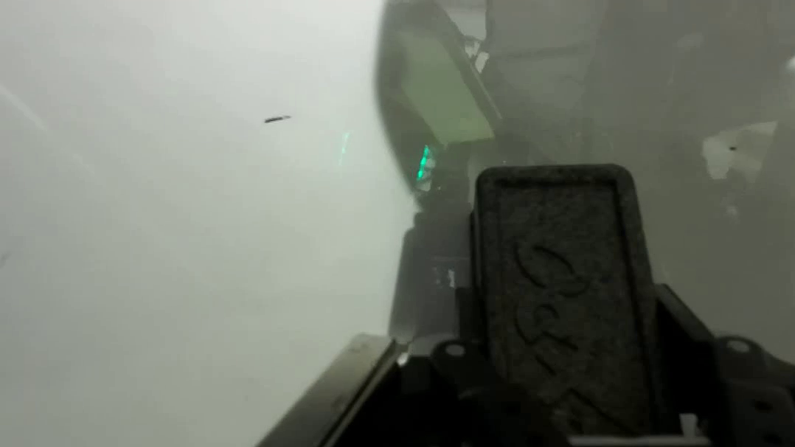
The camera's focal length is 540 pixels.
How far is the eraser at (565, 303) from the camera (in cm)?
15.2
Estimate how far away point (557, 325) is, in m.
0.149
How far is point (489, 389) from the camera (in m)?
0.102
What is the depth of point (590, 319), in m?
0.150
